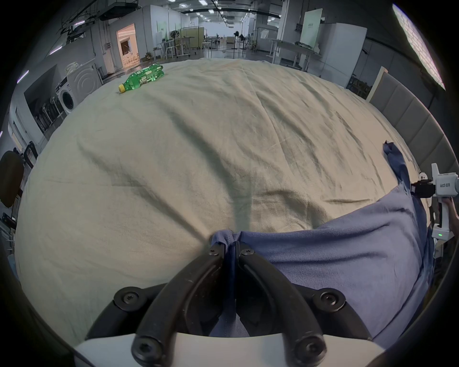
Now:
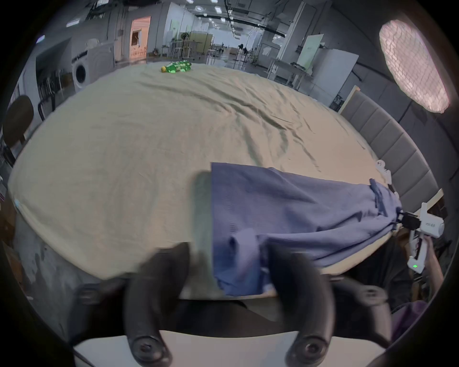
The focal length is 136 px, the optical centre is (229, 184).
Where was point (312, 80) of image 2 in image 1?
[321, 59]
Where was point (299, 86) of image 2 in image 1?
[307, 67]
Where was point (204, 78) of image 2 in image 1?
[168, 96]
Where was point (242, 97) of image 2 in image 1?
[240, 140]
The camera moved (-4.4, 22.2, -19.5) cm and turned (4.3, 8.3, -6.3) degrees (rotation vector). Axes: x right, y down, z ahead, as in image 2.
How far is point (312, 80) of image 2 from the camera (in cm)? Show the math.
Match in image 1: (321, 59)
Lens distortion: too large to triangulate
Depth ≈ 252.4 cm
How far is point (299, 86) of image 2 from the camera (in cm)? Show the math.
Match in image 1: (307, 67)
Lens distortion: too large to triangulate
Depth ≈ 321.0 cm
